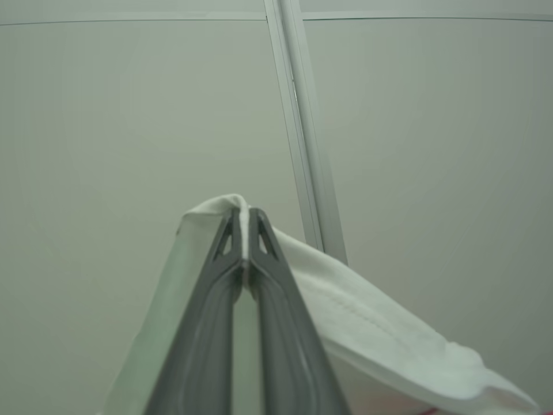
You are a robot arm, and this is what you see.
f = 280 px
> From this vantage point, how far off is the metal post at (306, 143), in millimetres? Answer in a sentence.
The estimated depth of the metal post at (306, 143) from the camera is 565 mm.
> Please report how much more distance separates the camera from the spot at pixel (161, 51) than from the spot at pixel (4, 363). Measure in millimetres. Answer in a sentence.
The spot at pixel (161, 51) is more remote from the camera than the spot at pixel (4, 363) by 141 mm.
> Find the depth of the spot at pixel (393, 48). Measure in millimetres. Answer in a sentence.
The spot at pixel (393, 48) is at a depth of 623 mm.
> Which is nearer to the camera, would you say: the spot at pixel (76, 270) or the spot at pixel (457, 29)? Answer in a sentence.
Between the spot at pixel (76, 270) and the spot at pixel (457, 29), the one more in the foreground is the spot at pixel (76, 270).
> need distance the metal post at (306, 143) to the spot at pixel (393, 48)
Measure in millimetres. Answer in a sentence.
As the crow flies, the metal post at (306, 143) to the spot at pixel (393, 48) is 304 mm.
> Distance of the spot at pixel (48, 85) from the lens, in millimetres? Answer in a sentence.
The depth at the spot at pixel (48, 85) is 460 mm.
